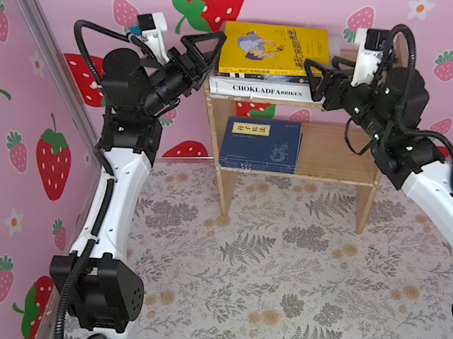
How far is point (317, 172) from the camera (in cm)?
92.1
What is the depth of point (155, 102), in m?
0.640
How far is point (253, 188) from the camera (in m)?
1.175
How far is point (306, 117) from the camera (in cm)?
116.3
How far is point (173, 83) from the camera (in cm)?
64.6
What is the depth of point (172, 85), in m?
0.645
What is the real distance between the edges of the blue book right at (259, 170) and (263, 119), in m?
0.138
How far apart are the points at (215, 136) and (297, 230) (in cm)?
37.7
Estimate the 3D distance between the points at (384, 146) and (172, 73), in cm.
37.4
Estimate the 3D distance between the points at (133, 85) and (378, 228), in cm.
77.5
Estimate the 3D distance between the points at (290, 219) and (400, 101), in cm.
59.5
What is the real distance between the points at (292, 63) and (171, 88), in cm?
23.6
